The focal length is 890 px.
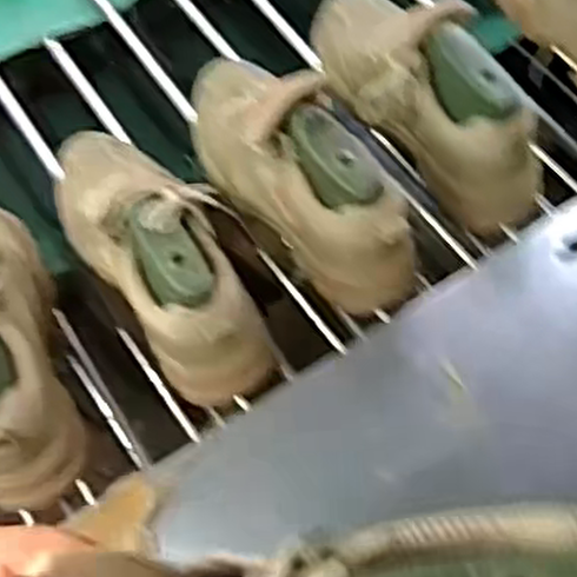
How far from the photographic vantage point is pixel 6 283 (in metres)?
0.725

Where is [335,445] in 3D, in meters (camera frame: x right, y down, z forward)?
(0.036, 0.122, 0.675)

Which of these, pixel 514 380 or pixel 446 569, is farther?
pixel 514 380

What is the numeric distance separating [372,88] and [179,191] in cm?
21.3

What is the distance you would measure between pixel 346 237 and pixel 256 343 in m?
0.113

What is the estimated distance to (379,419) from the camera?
2.243ft

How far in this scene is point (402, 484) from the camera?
0.660m

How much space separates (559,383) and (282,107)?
1.042ft

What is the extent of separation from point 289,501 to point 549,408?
0.746 feet

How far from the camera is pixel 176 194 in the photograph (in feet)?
2.312

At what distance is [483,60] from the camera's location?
2.438 feet

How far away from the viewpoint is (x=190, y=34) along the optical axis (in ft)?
3.370

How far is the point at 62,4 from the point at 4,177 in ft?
1.208

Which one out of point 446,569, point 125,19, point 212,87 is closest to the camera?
point 446,569

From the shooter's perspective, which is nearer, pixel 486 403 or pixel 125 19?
pixel 486 403

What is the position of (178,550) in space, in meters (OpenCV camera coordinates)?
(-0.082, 0.195, 0.648)

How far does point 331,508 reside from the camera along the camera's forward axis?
0.656m

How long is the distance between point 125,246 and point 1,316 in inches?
4.29

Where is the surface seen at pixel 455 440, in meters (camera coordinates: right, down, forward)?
(0.131, 0.120, 0.683)

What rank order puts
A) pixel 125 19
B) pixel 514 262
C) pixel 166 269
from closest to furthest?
1. pixel 166 269
2. pixel 514 262
3. pixel 125 19

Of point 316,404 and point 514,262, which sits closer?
point 316,404

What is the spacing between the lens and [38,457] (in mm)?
671

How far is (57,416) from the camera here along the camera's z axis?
70.1 cm
